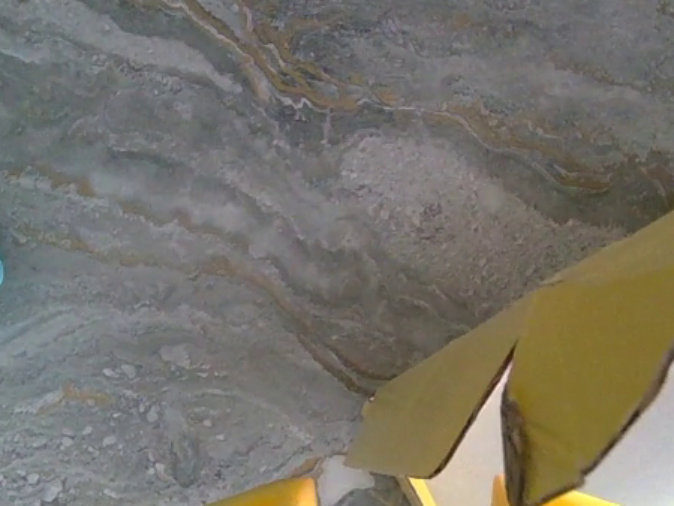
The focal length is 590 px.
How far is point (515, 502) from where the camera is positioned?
73 mm

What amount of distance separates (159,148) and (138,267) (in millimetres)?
42

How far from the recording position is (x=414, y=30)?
24.1 centimetres

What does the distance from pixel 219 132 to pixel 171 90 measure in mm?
21

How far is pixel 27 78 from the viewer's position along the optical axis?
20.6cm

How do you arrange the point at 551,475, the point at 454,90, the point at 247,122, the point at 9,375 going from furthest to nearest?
the point at 454,90
the point at 247,122
the point at 9,375
the point at 551,475

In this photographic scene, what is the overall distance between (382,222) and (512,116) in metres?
0.076

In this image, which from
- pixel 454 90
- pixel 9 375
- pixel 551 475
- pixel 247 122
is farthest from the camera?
pixel 454 90

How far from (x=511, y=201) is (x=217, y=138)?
12.0 cm

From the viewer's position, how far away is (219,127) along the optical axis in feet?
0.718

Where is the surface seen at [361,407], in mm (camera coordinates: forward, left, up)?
(222, -9, -59)

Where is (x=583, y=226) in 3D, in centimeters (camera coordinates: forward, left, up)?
(25.2, -10.9, 1.2)

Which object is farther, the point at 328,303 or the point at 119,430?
the point at 328,303

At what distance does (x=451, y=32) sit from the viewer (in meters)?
0.245

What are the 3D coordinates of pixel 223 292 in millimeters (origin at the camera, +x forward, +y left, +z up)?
(214, 40, -14)

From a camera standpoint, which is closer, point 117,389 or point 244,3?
point 117,389

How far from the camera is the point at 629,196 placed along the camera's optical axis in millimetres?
259

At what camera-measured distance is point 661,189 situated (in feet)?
0.866

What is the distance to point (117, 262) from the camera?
0.678ft

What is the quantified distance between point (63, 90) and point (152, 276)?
6.8 centimetres

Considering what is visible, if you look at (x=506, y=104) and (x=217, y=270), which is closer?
(x=217, y=270)

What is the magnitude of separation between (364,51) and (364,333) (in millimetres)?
110

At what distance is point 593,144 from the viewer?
25.7 centimetres
